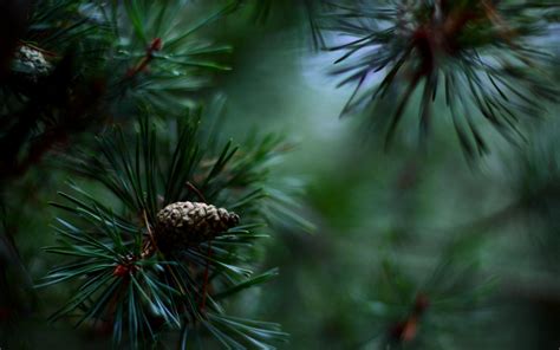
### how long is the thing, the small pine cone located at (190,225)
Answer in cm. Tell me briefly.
About 4.0 cm.

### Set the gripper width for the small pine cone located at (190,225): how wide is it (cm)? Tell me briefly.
Around 2.1 cm, I'd say.

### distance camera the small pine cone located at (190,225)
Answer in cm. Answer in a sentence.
The depth is 41.6 cm.

